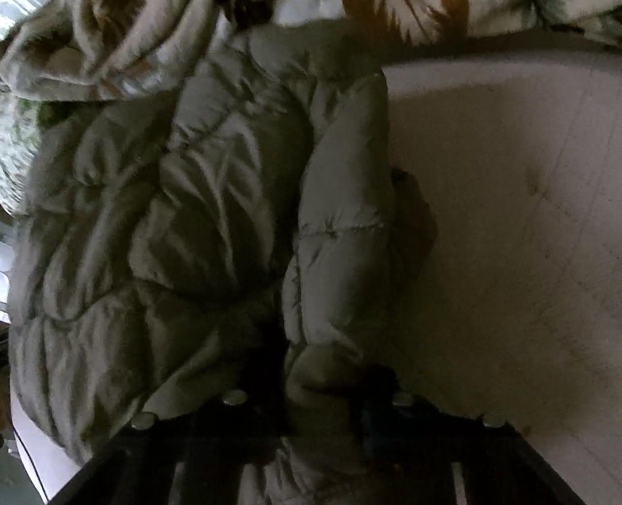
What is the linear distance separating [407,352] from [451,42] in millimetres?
265

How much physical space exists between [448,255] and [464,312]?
37 millimetres

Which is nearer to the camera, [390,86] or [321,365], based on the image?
[321,365]

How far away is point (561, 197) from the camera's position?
15.3cm

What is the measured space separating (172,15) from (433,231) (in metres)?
0.322

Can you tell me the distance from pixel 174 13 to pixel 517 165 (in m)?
0.343

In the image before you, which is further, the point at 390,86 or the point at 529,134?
the point at 390,86

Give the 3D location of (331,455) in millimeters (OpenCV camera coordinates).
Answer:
(6, 61, 77)

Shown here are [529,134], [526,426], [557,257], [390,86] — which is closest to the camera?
[526,426]

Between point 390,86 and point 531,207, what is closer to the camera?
point 531,207

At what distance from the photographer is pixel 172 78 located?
0.271 meters

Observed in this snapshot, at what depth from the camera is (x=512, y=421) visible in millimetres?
128

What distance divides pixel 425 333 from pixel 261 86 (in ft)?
0.548

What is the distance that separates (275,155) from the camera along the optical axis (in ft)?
0.447

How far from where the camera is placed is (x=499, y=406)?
5.31 inches

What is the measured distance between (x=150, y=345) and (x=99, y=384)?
0.040 m

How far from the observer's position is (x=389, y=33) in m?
0.217

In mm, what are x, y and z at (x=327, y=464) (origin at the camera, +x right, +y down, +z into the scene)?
(5, 64, 76)

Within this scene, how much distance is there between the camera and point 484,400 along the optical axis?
14.0 cm

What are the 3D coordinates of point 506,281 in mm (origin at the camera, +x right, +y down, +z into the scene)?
(118, 17, 157)

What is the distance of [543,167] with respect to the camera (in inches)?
6.48

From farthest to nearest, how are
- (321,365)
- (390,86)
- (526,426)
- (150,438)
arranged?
(390,86)
(526,426)
(321,365)
(150,438)

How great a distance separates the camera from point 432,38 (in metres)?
0.207
